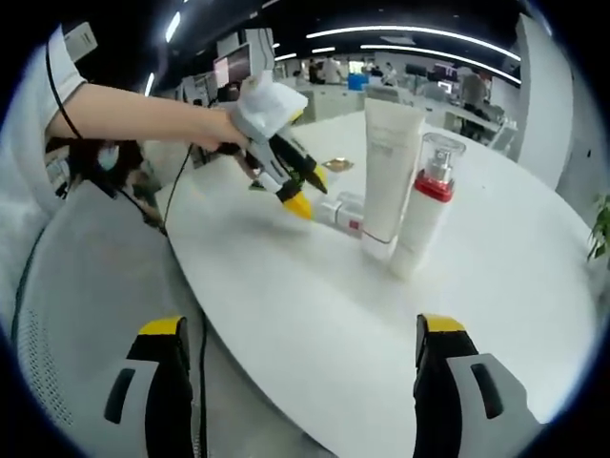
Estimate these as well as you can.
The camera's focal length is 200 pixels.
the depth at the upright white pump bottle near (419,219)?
167 mm

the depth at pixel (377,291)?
219 mm

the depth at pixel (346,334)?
187 mm

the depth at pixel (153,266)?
278 mm

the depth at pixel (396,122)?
146 mm

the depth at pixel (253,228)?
324 mm

